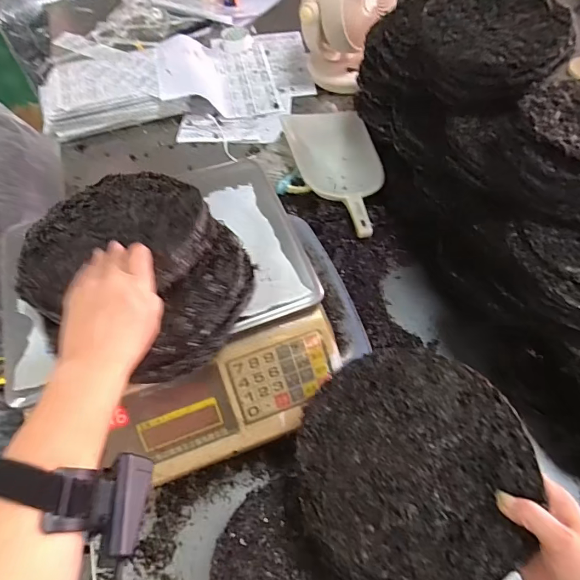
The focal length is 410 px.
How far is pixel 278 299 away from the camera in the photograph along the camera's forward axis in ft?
1.41

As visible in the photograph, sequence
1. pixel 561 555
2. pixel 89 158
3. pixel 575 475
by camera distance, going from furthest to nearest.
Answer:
pixel 89 158 > pixel 575 475 > pixel 561 555

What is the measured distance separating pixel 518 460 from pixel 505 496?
0.03 m

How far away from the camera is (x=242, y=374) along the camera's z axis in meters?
0.44

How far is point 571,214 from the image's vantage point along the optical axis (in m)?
0.48

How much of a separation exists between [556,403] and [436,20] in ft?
1.90

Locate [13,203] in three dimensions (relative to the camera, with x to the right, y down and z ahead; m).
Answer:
(-0.462, -0.144, 0.680)

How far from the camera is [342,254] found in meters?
0.73

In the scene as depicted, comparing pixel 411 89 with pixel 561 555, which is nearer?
pixel 561 555

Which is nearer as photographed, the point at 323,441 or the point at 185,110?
the point at 323,441

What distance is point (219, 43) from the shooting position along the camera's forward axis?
3.989 feet

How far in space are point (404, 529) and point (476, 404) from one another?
11.7cm

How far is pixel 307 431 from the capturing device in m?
0.39

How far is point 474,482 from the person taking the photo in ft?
1.07

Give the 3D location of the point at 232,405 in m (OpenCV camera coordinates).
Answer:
(-0.062, 0.124, 0.438)

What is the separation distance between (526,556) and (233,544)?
277 mm

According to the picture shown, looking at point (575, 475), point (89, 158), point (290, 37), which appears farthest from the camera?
point (290, 37)

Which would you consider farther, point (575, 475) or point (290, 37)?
point (290, 37)

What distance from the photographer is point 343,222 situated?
77.6 cm

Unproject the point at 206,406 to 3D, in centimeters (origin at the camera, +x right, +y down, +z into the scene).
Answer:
(-8.9, 12.4, 43.5)

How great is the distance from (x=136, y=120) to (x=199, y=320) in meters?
0.83

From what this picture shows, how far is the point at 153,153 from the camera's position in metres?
0.97

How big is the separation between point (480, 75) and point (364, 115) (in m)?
0.33
